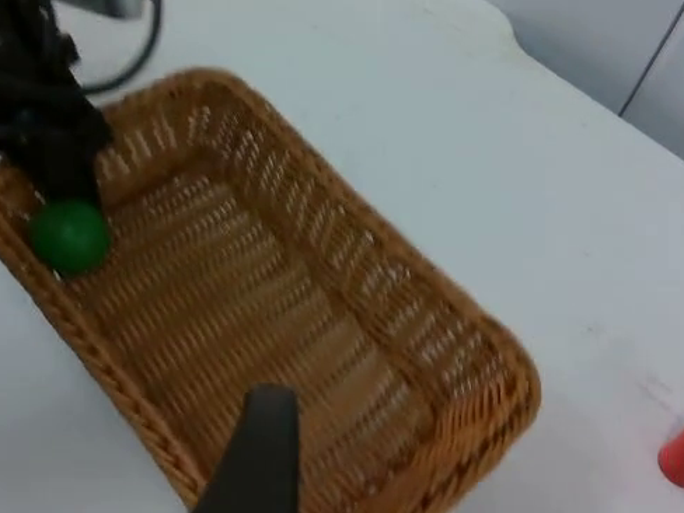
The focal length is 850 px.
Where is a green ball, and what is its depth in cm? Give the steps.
Position in the image: (67, 233)
Edges: (53, 203), (86, 270)
Apparent span = sqrt((86 - 53)**2 + (270 - 203)**2) = 75 px
Physical span ~ 4.5 cm
Depth = focal length * physical span / apparent span = 850 * 4.5 / 75 = 51.0 cm
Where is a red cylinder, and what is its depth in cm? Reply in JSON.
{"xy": [681, 453], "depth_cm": 50.1}
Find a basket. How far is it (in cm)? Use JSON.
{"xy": [251, 271], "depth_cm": 56.8}
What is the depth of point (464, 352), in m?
0.49
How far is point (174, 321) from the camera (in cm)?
53.8
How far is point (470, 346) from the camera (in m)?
0.49
